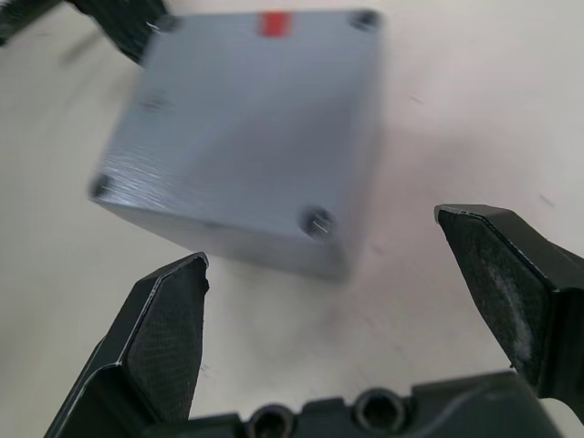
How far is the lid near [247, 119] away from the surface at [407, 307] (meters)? 0.078
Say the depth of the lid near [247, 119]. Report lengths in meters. 0.098
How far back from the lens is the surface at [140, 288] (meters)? 0.080
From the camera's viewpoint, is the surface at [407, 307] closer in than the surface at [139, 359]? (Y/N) N
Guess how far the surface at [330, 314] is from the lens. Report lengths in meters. 0.121
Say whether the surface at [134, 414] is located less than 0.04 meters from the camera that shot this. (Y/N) N
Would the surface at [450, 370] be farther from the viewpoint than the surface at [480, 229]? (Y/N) Y
